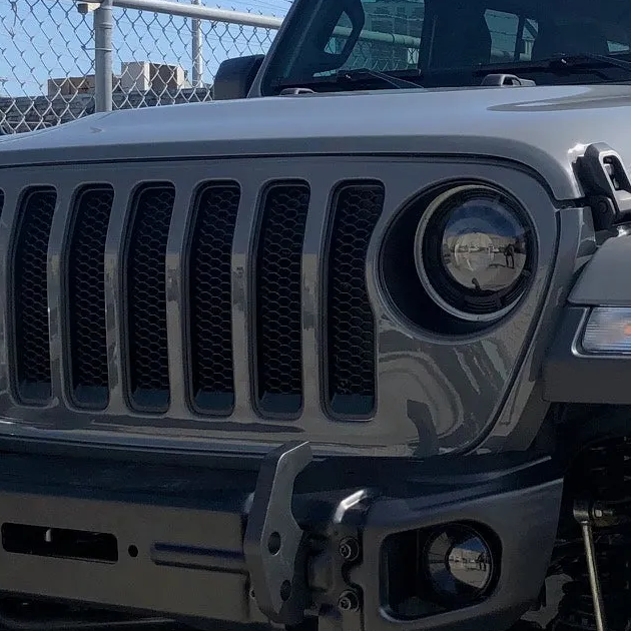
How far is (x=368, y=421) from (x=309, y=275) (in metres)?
0.24

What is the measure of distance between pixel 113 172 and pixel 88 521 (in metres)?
0.61

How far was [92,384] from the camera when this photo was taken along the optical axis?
268 cm

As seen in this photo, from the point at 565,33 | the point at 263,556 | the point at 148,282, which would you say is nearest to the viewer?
the point at 263,556

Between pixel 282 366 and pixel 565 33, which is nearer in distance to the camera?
pixel 282 366

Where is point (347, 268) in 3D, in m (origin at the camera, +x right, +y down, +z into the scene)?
(0.05, -0.07, 2.41)

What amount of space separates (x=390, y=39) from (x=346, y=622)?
2.04 m

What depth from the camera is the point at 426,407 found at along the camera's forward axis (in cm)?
234

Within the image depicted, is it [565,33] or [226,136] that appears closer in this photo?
[226,136]

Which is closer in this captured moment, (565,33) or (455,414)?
(455,414)

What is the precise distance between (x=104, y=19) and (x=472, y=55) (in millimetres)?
2350

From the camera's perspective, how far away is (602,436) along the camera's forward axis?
96.8 inches

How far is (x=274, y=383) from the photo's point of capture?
2478 mm

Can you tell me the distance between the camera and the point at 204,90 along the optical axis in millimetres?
6744

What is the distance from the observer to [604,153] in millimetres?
2353

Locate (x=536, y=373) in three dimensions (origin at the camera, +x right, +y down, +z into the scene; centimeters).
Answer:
(33, 9, 227)

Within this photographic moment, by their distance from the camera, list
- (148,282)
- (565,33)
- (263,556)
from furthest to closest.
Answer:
1. (565,33)
2. (148,282)
3. (263,556)

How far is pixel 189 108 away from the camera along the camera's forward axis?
3.03 metres

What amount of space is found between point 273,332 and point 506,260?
403 millimetres

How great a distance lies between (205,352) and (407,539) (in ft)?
1.64

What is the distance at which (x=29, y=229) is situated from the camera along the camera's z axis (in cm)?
273

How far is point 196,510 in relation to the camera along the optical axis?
7.52ft

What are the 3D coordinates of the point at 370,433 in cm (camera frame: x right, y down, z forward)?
(9, 18, 237)
